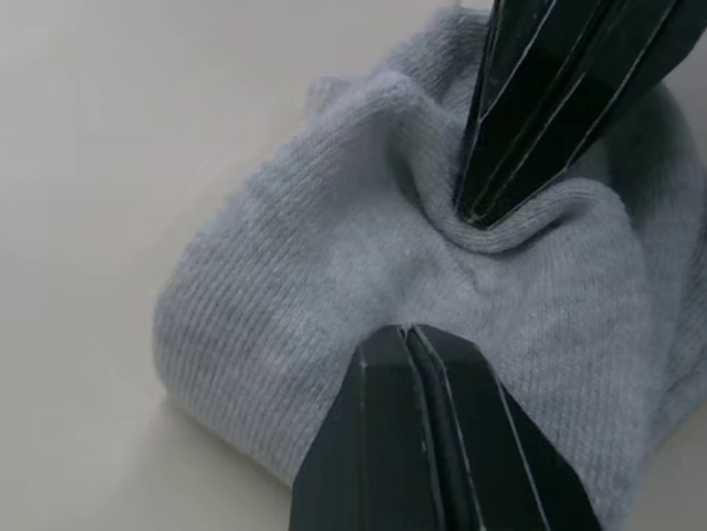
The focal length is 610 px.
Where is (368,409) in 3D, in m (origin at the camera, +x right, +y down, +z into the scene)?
(0.002, 0.016, 0.067)

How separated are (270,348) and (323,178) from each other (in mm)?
30

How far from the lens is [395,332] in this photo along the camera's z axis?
85mm

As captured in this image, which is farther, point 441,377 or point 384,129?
point 384,129

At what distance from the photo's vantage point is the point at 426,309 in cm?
10.4

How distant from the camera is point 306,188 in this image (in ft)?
0.32

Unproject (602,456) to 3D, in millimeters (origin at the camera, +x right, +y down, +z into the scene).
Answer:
(34, 26, 81)

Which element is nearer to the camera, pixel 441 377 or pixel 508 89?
pixel 441 377

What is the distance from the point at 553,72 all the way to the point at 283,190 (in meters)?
0.05

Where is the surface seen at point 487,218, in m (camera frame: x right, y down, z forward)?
(0.025, -0.009, 0.113)

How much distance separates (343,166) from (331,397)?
39 mm

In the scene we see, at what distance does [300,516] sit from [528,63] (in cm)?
8.2

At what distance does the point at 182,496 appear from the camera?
93 mm

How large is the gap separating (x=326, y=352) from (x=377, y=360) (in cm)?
1.7

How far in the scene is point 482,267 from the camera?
0.368 feet

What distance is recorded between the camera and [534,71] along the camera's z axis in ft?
0.34

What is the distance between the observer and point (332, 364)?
0.09 m

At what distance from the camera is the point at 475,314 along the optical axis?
104 millimetres

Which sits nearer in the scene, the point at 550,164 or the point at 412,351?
the point at 412,351

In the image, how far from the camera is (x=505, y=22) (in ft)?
0.35

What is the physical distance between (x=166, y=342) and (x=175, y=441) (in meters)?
0.02
